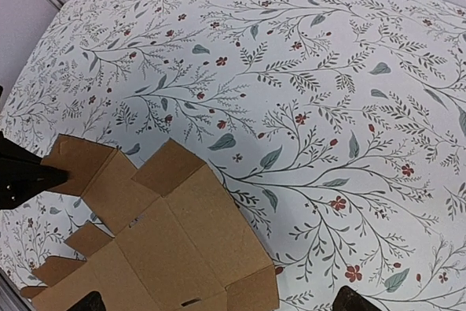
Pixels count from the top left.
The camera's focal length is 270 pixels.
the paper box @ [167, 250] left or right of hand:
Left
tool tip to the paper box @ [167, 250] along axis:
149 millimeters
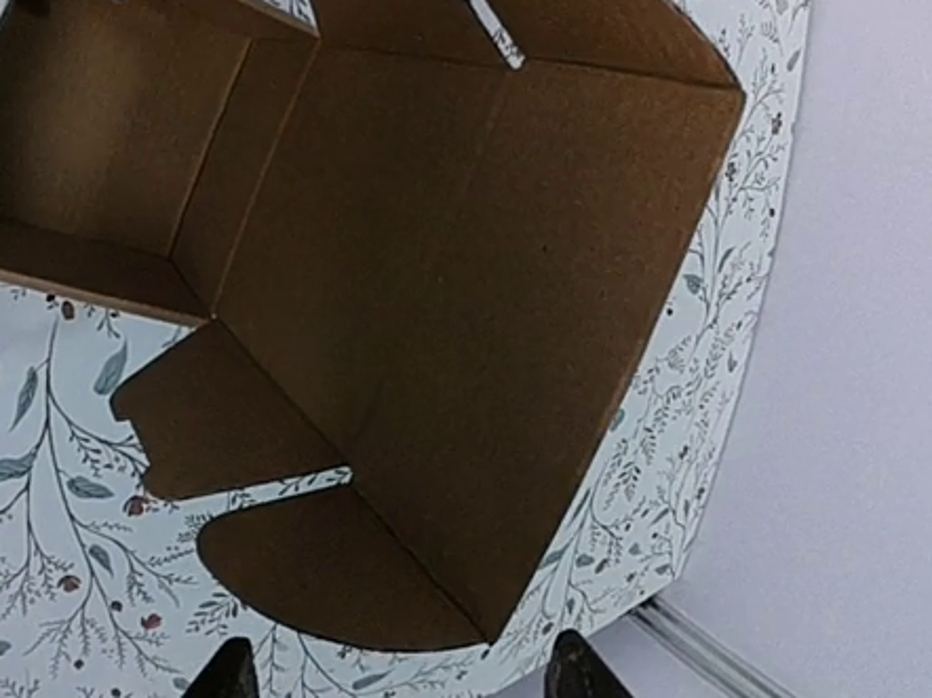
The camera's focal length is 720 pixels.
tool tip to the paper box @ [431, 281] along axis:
87 millimeters
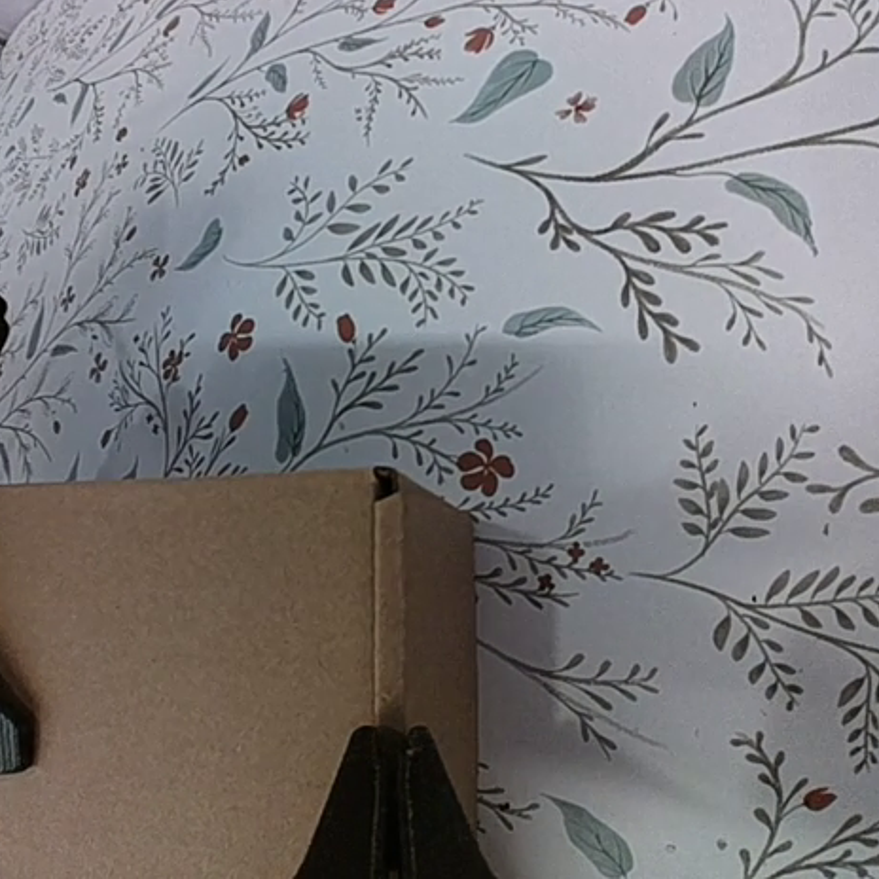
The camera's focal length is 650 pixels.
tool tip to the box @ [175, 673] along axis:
19 millimeters
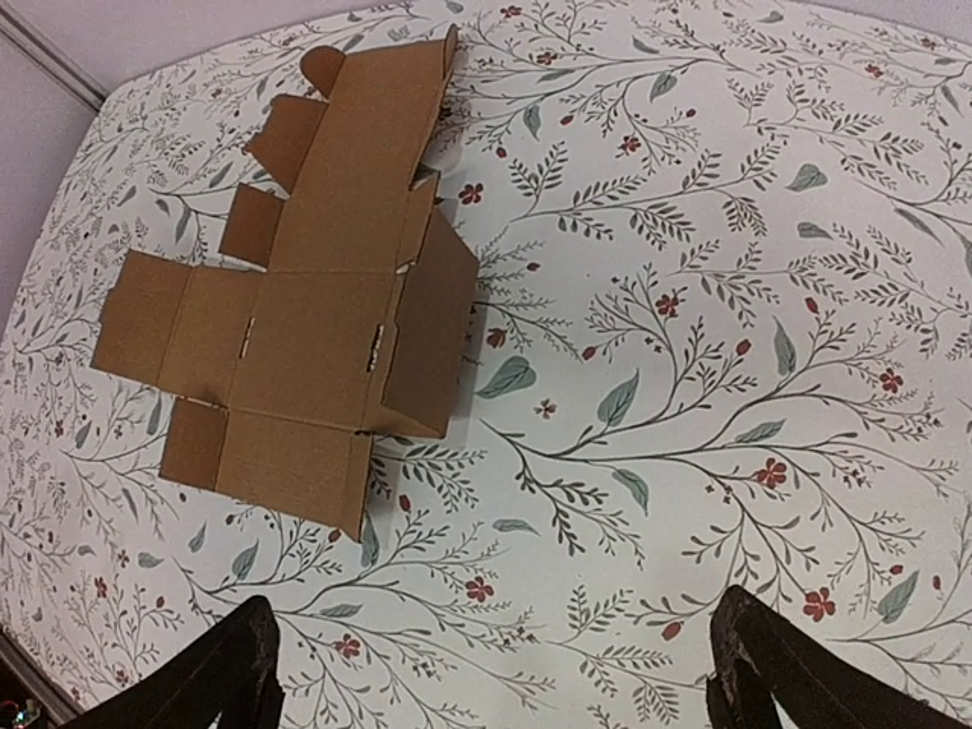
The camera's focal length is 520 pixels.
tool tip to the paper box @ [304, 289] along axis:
259 millimeters
